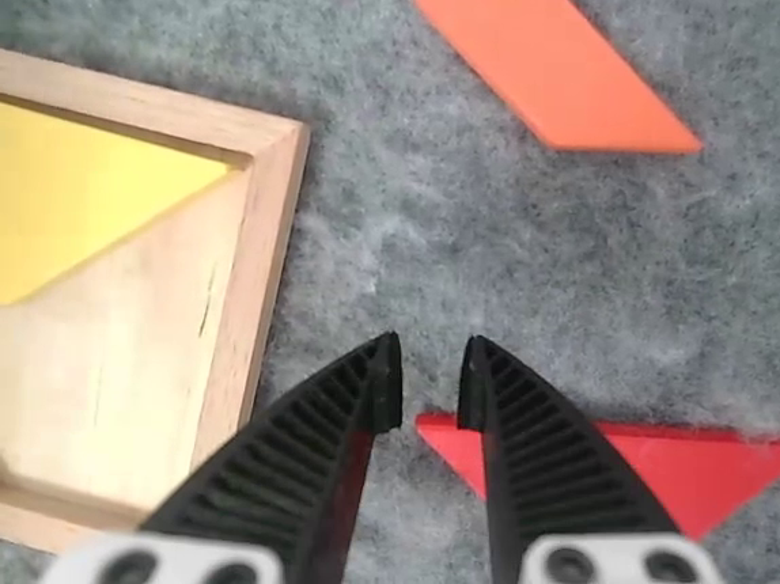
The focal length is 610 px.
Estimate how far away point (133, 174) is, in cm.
15.0
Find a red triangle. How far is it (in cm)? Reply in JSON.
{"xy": [680, 469], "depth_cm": 15.0}
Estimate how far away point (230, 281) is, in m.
0.152
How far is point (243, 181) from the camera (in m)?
0.155
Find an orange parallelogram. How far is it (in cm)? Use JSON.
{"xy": [559, 68], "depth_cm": 14.3}
